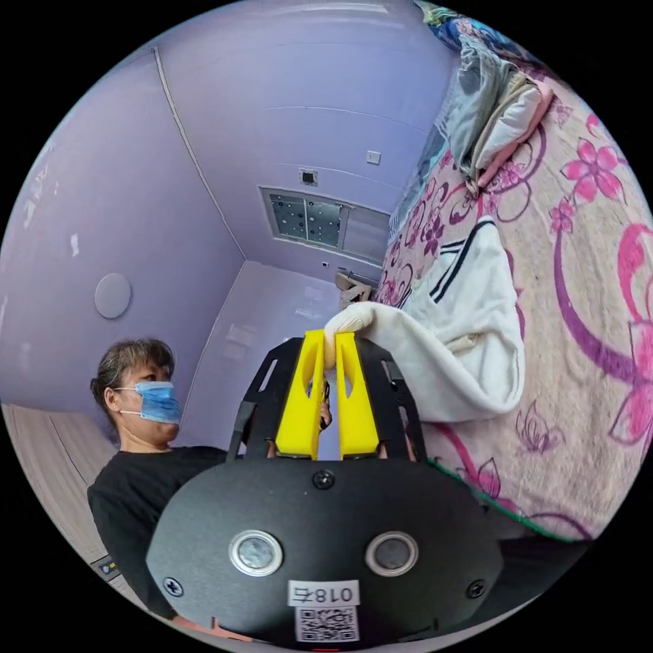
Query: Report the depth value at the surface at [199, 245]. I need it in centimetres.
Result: Roughly 224.6 cm.
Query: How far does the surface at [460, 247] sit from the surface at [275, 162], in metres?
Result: Roughly 1.968 m.
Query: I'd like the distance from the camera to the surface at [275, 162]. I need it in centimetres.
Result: Roughly 140.2 cm.
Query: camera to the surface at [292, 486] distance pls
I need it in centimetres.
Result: Roughly 4.3 cm.
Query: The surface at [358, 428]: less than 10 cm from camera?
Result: Yes.
